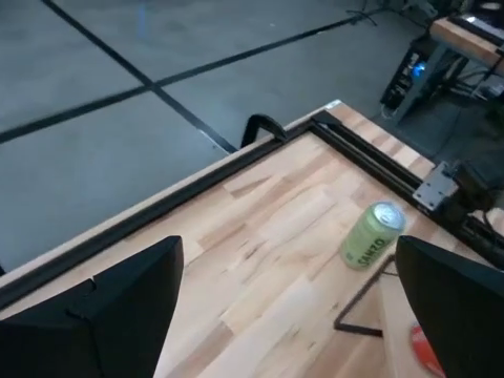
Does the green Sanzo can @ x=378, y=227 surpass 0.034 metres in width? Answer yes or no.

Yes.

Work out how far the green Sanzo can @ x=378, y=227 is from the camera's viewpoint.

Approximately 52.6 centimetres.

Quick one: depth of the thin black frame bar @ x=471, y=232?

Approximately 70.6 centimetres.

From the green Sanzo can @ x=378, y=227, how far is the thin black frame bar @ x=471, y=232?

Approximately 31.7 centimetres.

